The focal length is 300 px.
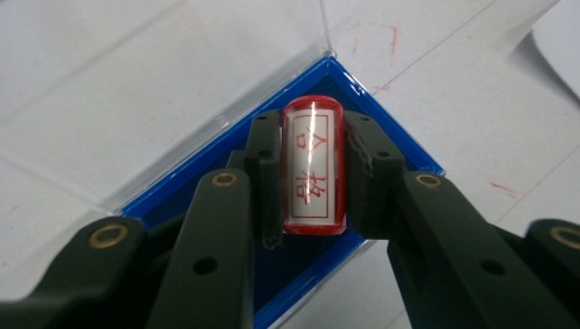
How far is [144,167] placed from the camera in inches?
6.28

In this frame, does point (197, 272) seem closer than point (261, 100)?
Yes

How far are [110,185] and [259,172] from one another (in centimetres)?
11.4

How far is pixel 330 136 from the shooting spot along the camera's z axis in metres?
0.102

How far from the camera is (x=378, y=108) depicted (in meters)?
0.149

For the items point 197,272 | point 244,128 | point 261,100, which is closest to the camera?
point 197,272

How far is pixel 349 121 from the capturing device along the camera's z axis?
4.12 inches

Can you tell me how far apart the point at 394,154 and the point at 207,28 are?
0.487ft

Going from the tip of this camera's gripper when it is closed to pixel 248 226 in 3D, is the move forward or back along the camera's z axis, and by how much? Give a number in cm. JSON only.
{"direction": "back", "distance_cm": 4.4}

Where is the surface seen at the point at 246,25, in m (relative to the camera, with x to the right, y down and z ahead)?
(-0.026, -0.085, 0.180)

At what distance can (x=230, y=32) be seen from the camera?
17.9 centimetres

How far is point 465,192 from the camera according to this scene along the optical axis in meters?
0.155

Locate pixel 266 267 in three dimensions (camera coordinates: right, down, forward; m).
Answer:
(-0.011, 0.046, 0.133)

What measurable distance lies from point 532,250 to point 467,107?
4.92 inches

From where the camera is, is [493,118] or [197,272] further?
[493,118]

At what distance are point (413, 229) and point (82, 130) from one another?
0.579ft

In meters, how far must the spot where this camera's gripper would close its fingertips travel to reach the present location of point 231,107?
0.076

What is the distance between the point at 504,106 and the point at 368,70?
0.078 metres

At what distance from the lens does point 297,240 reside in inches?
5.35

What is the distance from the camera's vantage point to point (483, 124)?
0.537 feet

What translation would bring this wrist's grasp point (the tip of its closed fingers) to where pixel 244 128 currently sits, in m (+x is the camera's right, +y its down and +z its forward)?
(-0.028, -0.013, 0.040)

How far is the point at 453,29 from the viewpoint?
17.8 cm

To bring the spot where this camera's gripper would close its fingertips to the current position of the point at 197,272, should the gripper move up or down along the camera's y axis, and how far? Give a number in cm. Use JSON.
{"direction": "down", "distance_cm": 2.4}

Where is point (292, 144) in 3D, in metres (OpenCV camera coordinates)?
(0.001, -0.007, 0.103)

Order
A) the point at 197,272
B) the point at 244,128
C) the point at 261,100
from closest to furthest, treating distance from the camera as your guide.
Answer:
the point at 197,272 < the point at 244,128 < the point at 261,100

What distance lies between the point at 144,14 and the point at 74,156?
0.095 m

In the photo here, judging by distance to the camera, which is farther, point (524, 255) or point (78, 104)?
point (78, 104)
